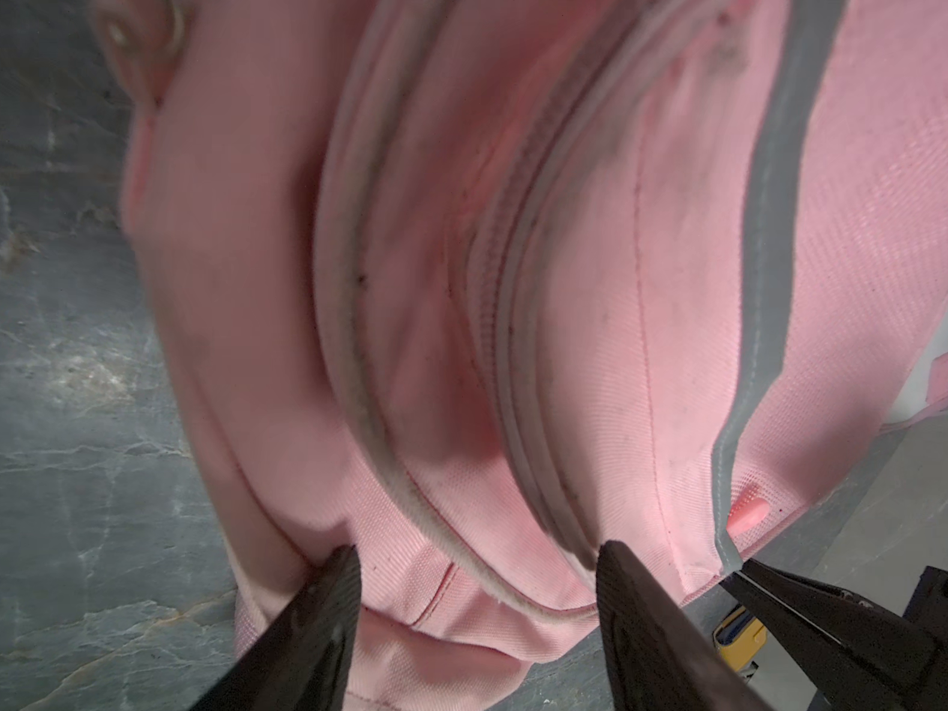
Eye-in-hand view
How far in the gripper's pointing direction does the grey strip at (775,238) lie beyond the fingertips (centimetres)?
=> Roughly 1.8 centimetres ahead of the tips.
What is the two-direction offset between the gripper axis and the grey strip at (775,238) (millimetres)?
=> Go 60 millimetres to the right and 69 millimetres up.
